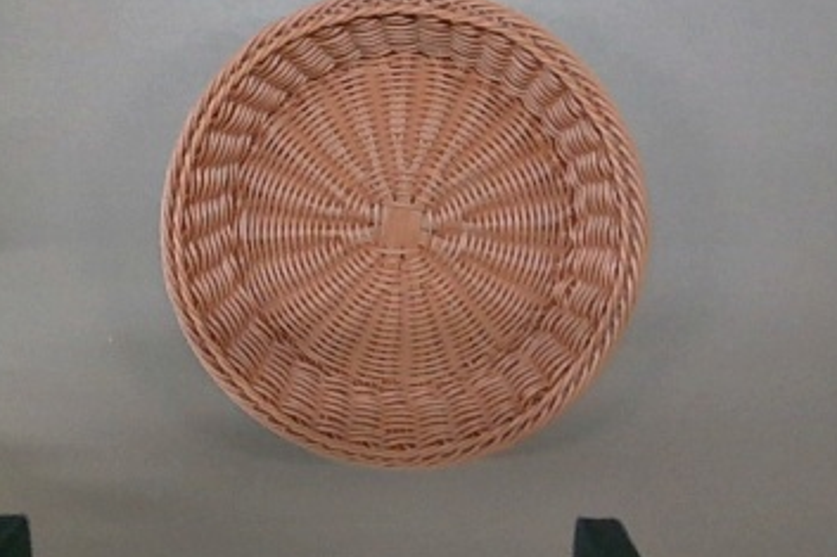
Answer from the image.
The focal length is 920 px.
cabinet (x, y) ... no cabinet visible
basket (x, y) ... <406, 226>
